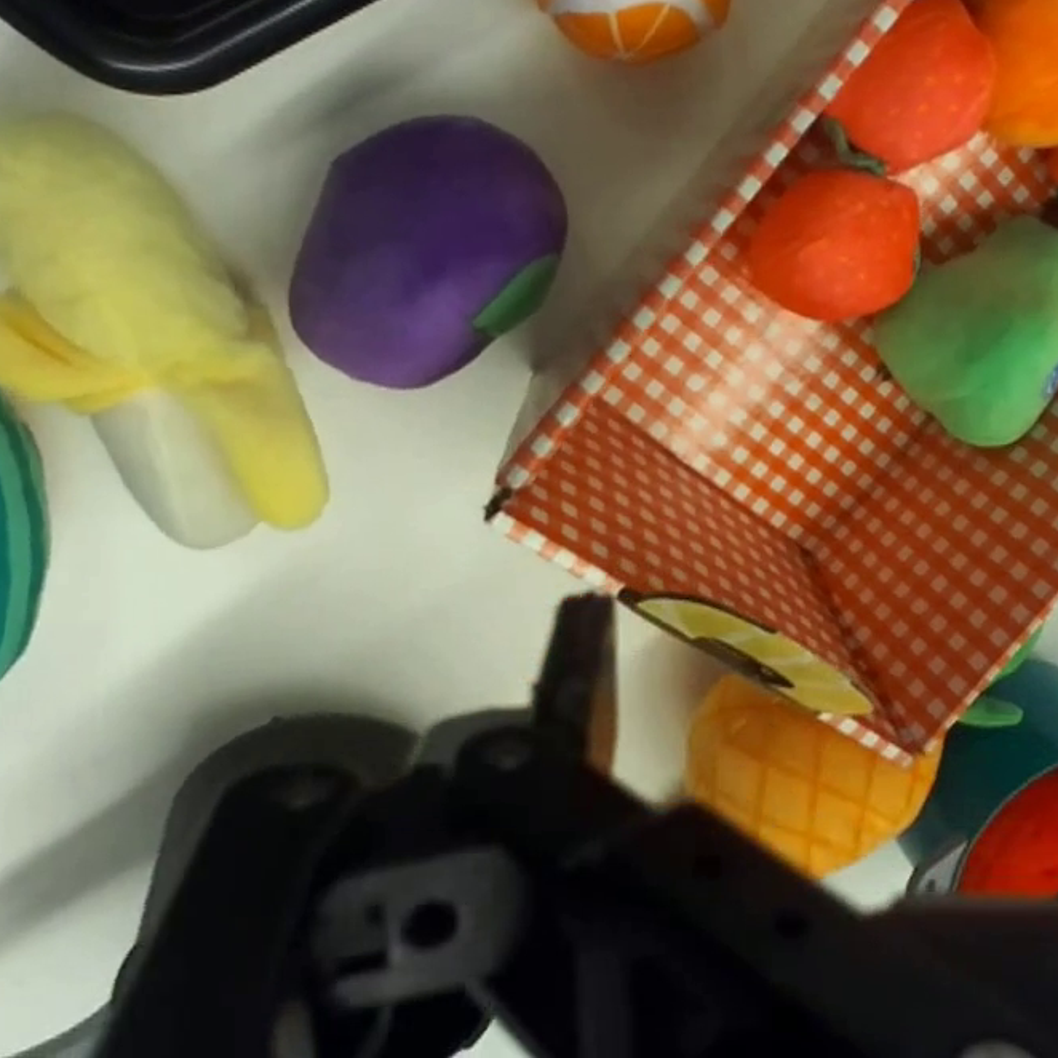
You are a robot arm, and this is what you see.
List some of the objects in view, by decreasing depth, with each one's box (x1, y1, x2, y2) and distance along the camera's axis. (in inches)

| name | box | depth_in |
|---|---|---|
| orange plush fruit | [686, 676, 940, 877] | 16.5 |
| orange plush fruit | [746, 169, 921, 321] | 14.3 |
| purple plush eggplant | [291, 117, 567, 388] | 12.4 |

